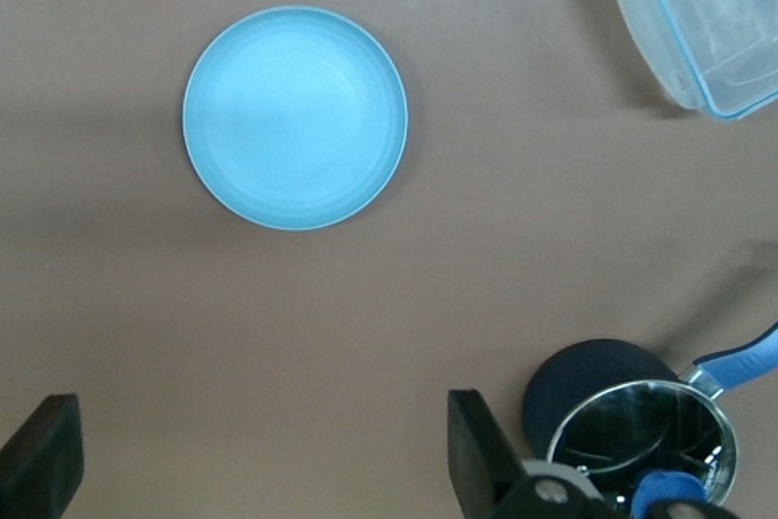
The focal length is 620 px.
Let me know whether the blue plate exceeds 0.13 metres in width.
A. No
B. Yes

B.

